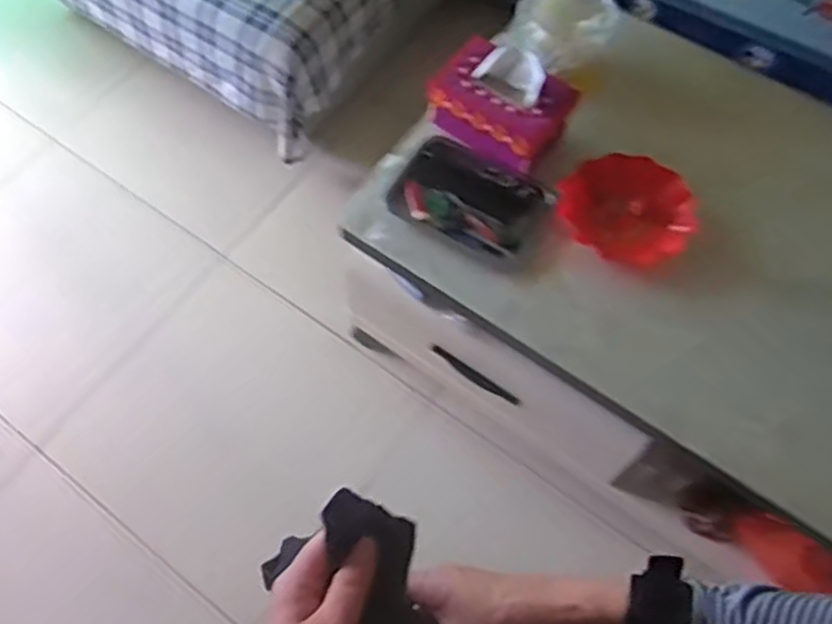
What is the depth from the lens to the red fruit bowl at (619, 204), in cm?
124.9
